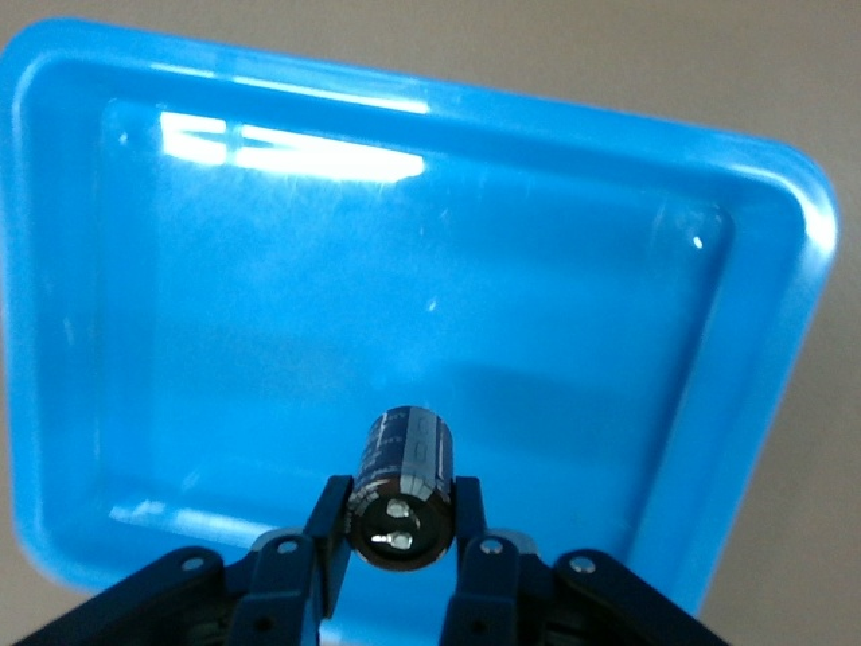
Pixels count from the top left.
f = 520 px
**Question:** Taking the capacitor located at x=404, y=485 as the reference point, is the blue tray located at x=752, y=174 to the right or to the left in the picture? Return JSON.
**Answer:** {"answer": "right"}

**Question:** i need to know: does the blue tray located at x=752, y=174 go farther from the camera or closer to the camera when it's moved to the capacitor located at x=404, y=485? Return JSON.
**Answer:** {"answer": "closer"}

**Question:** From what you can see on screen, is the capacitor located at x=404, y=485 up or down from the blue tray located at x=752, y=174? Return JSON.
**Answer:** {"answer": "down"}

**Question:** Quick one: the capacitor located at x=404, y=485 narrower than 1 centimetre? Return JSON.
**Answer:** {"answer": false}

